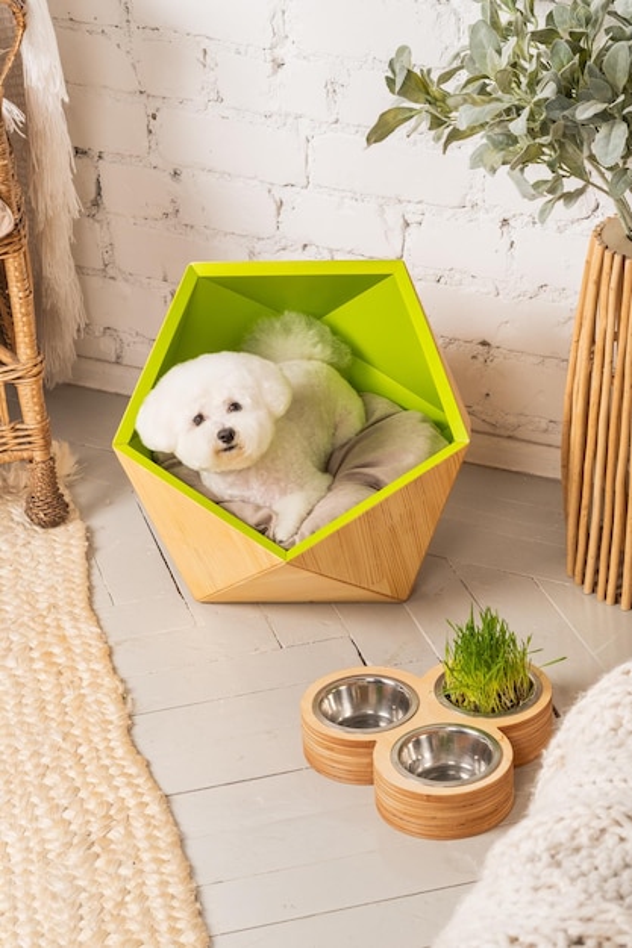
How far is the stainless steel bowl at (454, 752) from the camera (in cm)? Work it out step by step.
Edge pixels: (392, 756), (502, 756)
Actual size ≈ 14.7 cm
Size in pixels = 502 − 392 = 110 px
Focal length ≈ 2330 px
Depth = focal length × actual size ÷ size in pixels = 2330 × 14.7 ÷ 110 = 311.4 cm
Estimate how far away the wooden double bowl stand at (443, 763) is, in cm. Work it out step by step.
Edge pixels: (301, 733), (552, 733)
Actual size ≈ 33.7 cm
Size in pixels = 552 − 301 = 251 px
Depth = focal length × actual size ÷ size in pixels = 2330 × 33.7 ÷ 251 = 312.8 cm
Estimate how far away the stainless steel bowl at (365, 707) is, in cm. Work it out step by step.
Edge pixels: (311, 703), (419, 703)
Actual size ≈ 14.8 cm
Size in pixels = 419 − 311 = 108 px
Depth = focal length × actual size ÷ size in pixels = 2330 × 14.8 ÷ 108 = 319.3 cm
